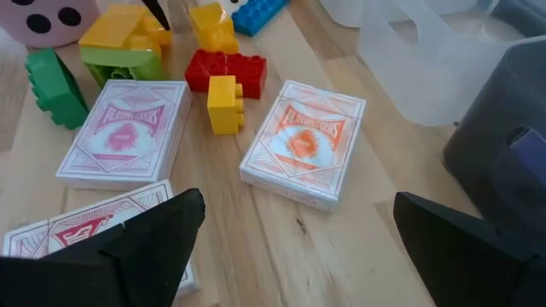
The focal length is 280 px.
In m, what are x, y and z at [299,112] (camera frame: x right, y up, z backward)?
(0.019, 0.031, -0.206)

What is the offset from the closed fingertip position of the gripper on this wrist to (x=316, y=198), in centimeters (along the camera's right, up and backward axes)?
(1.6, -0.9, -6.4)

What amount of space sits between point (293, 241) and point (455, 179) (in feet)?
0.413

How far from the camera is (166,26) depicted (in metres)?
0.238

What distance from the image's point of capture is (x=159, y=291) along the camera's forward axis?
77 mm

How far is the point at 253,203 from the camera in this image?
0.610ft

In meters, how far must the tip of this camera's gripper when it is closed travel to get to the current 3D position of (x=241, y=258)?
0.078

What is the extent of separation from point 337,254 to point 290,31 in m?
0.231

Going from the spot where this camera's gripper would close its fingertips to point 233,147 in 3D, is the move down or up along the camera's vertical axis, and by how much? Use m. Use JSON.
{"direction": "up", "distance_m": 0.024}

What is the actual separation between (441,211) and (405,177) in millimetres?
122

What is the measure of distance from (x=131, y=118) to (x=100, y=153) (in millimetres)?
33

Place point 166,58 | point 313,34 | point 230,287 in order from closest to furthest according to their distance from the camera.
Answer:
1. point 230,287
2. point 166,58
3. point 313,34

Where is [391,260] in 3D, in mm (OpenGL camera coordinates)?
(71, -64, -167)

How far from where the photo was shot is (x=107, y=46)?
228 millimetres

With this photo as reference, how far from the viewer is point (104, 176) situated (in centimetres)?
17.5

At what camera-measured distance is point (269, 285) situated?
6.23 inches

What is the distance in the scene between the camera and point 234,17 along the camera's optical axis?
0.949ft

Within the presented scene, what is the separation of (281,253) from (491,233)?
4.62 inches

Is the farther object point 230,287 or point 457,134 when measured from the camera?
point 457,134

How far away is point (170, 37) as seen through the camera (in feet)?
0.905

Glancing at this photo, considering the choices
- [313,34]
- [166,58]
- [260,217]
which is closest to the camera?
[260,217]

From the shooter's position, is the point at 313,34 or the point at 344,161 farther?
the point at 313,34

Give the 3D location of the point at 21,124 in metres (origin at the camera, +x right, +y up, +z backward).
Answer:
(-0.202, 0.025, -0.221)

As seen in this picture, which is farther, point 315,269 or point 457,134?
point 457,134

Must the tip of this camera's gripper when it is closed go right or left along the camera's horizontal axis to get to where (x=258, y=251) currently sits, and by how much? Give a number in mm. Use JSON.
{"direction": "left", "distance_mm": 19}

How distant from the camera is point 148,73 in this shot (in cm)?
22.8
